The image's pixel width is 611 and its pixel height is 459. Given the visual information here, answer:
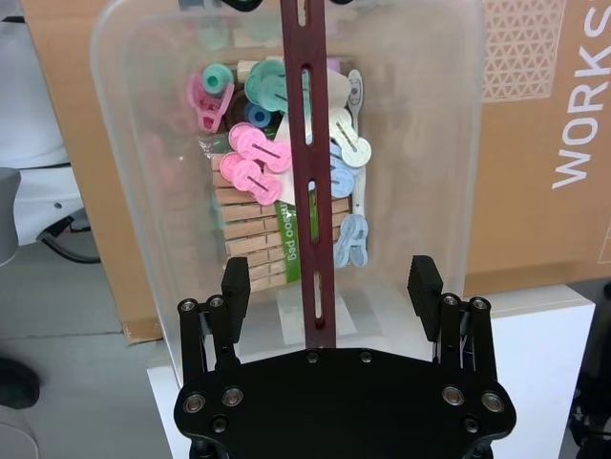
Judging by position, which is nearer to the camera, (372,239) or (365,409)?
(365,409)

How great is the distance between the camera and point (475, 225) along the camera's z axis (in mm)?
406

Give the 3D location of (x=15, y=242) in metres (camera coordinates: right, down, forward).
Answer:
(-0.286, 0.012, 0.369)

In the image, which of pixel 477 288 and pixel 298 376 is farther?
pixel 477 288

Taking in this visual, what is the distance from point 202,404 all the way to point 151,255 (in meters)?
0.121

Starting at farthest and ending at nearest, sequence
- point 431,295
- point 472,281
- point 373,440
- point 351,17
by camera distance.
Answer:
point 472,281, point 351,17, point 431,295, point 373,440

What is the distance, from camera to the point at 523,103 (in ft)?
1.184

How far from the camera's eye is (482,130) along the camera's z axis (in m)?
0.366

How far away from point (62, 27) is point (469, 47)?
298 mm

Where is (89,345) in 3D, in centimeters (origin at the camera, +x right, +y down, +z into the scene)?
(-56.4, 30.4, 97.7)

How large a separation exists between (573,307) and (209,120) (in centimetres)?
44.0

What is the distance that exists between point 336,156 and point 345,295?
0.443ft

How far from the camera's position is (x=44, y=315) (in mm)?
936

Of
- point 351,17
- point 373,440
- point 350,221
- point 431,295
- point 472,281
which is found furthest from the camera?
point 472,281

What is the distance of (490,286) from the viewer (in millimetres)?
441

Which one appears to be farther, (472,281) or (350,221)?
(472,281)

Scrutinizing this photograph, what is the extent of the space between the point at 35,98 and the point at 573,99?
574mm

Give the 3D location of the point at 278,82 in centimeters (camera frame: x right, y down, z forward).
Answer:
(-1.8, -10.6, 27.0)

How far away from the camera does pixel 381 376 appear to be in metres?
0.115

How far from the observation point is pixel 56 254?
88.1 centimetres

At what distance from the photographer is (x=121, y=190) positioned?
343 millimetres

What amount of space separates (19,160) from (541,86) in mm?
579

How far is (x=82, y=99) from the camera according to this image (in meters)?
0.310
